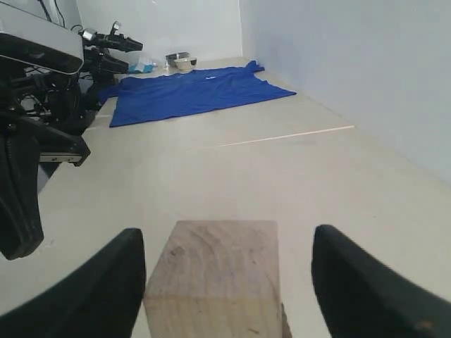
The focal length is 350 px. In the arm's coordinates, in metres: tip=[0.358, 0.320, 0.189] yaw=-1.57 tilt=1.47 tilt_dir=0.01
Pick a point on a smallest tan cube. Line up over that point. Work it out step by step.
Smallest tan cube: at (219, 275)
Spot straight below the gripper: (228, 253)
Gap right in the image: about -0.003 m
Gap up in the image: about -0.016 m
Image right, in the arm's axes = (cos(yaw), sin(yaw)) = (cos(-1.57), sin(-1.57)) = (0.001, -1.000)
Image up, in the arm's axes = (-sin(yaw), cos(yaw)) = (1.000, 0.001)
Move = gap right * image right + gap up * image up = -0.003 * (0.001, -1.000) + (-0.016) * (1.000, 0.001) = (-0.016, 0.003) m
New position = tip + move = (0.358, 0.320) + (-0.016, 0.003) = (0.342, 0.323) m
Distance to move = sqrt((-0.016)^2 + 0.003^2) = 0.016 m
Lined up already (within 0.02 m)? 0.016 < 0.02, so yes
